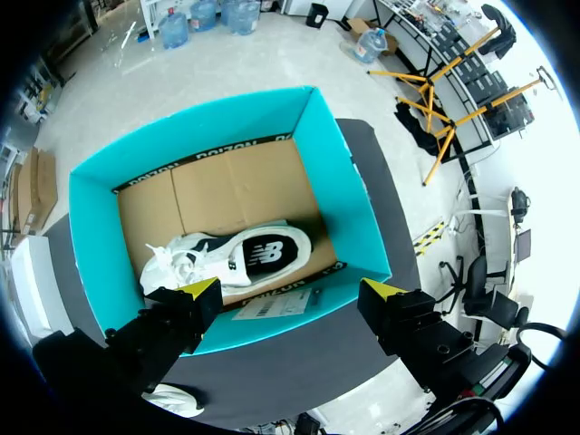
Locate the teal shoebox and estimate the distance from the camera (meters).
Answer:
(362, 218), 0.245 meters

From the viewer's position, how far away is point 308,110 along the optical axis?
0.27 metres

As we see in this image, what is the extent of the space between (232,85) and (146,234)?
134.4cm

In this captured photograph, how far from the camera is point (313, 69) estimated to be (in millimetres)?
1367

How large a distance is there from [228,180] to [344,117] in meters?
1.36

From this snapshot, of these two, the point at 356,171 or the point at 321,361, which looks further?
the point at 321,361

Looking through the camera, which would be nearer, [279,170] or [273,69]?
[279,170]

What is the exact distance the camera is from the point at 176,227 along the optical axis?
30.4 centimetres

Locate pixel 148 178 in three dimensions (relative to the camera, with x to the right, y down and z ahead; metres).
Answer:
(-0.280, -0.068, 0.295)

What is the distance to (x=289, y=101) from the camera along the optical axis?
25.1 centimetres

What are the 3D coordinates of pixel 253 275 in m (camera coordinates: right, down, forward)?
(-0.058, 0.095, 0.277)

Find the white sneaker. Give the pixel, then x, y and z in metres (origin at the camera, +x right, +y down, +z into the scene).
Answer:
(237, 256), at (-0.065, 0.053, 0.224)

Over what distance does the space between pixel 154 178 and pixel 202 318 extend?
33.5 cm

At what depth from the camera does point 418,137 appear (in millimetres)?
1522

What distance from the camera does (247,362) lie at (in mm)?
302

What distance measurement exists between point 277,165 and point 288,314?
26.2 centimetres

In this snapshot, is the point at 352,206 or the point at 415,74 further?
the point at 415,74

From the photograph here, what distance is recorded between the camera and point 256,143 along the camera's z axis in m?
0.35

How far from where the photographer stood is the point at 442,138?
60.18 inches
